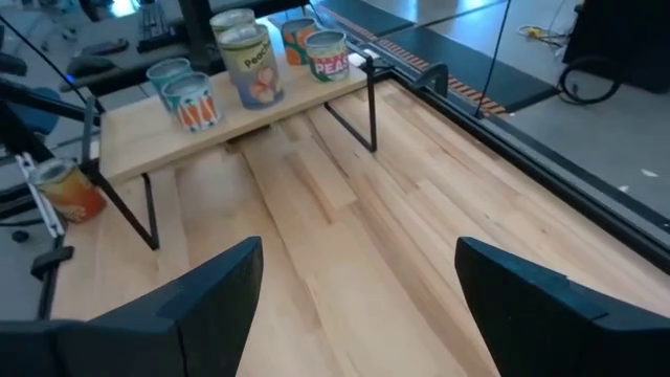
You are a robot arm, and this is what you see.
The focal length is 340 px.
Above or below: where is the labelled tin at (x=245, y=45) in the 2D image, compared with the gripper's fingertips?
above
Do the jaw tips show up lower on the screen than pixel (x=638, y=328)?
no
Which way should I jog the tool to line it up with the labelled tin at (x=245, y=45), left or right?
left
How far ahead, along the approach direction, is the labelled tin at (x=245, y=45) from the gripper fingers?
about 378 mm
